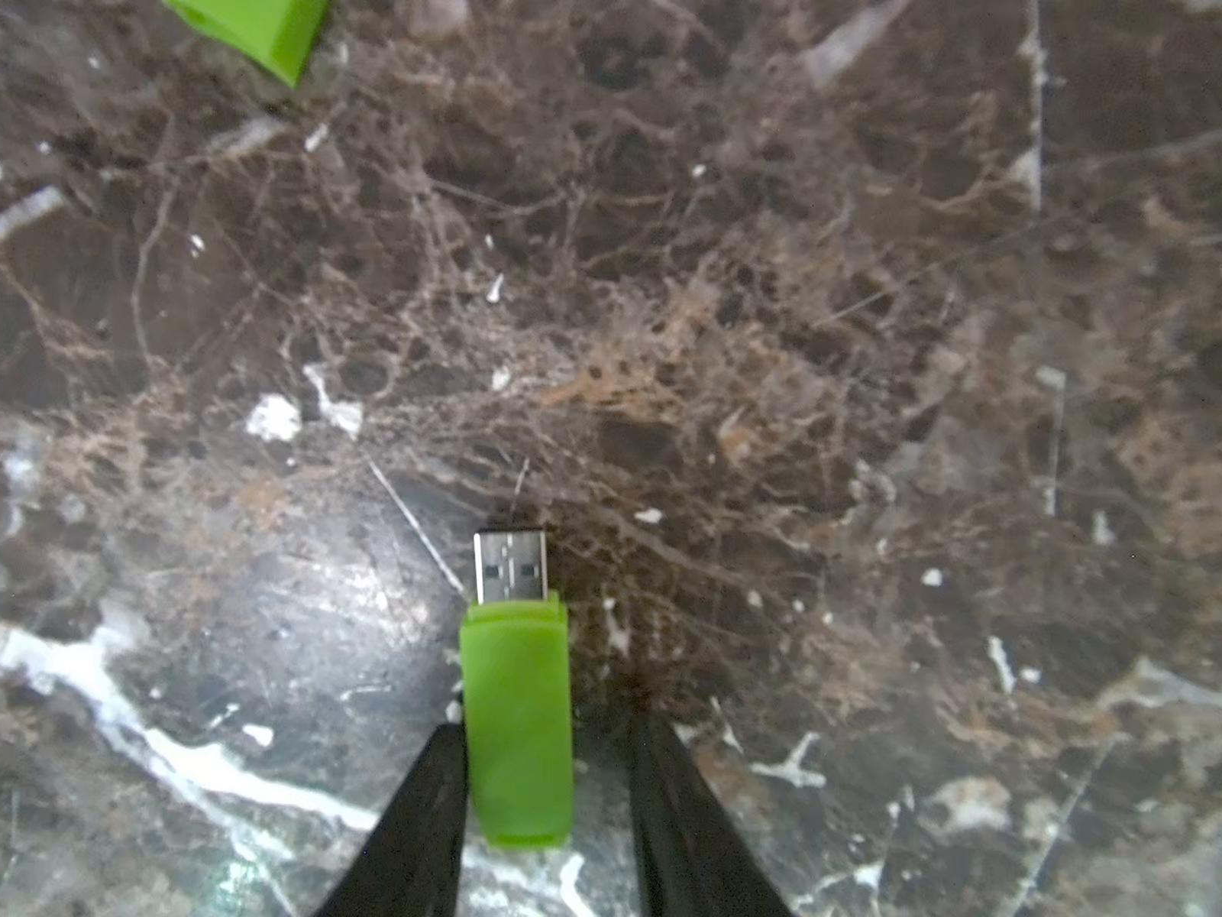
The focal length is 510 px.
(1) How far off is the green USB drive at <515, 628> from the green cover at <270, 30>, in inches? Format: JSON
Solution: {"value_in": 3.6}
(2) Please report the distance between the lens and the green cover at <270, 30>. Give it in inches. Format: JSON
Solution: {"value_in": 2.9}
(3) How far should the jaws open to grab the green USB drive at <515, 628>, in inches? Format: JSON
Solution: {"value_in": 0.7}
